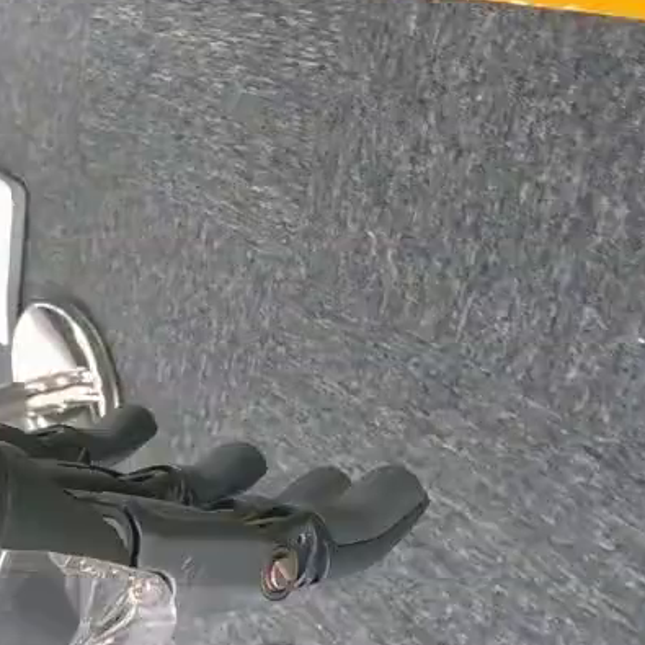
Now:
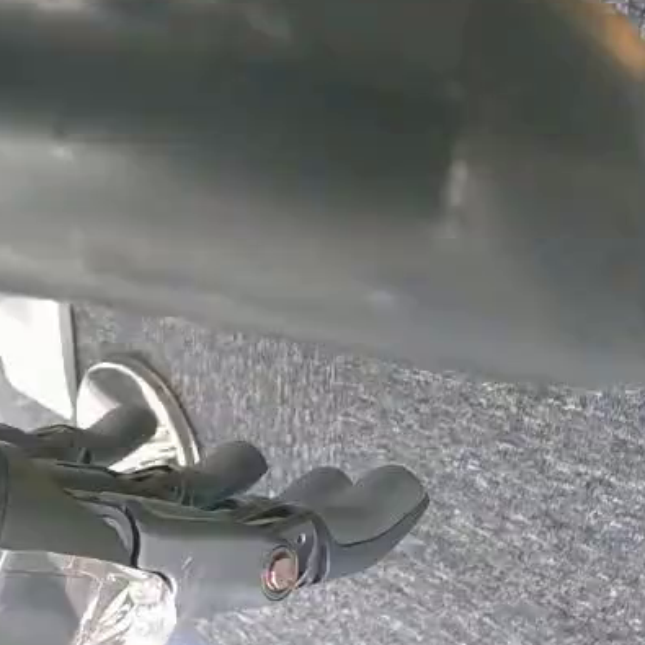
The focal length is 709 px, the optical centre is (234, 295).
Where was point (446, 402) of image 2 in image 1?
[345, 416]
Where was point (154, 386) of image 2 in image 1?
[88, 333]
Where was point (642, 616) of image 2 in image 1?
[468, 633]
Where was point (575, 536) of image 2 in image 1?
[429, 556]
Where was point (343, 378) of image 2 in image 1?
[261, 372]
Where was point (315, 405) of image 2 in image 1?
[232, 390]
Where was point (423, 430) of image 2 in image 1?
[321, 435]
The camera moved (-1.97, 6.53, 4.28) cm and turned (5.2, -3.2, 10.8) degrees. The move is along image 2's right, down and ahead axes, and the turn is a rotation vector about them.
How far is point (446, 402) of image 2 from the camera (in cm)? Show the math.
Same point in image 1: (345, 416)
Lens distortion: small
With the camera's turn undone = (345, 416) rotated by (-5.2, 3.2, -10.8) degrees = (416, 457)
Shift in y = 457 - 402 = 55 px
Pixels from centre = 457 - 295 = 162 px
Depth = (focal length * move down - pixels from centre * move ahead) / shift = (709 * 6.53 - 162 * 4.28) / 55 = (4629.77 - 693.36) / 55 = 3936.41 / 55 = 71.6 cm
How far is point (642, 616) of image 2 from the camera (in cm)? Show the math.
Same point in image 1: (468, 633)
Lens distortion: small
With the camera's turn undone = (468, 633) rotated by (-5.2, 3.2, -10.8) degrees = (595, 666)
Shift in y = 666 - 616 = 50 px
Pixels from centre = 666 - 295 = 371 px
Depth = (focal length * move down - pixels from centre * move ahead) / shift = (709 * 6.53 - 371 * 4.28) / 50 = (4629.77 - 1587.88) / 50 = 3041.89 / 50 = 60.8 cm
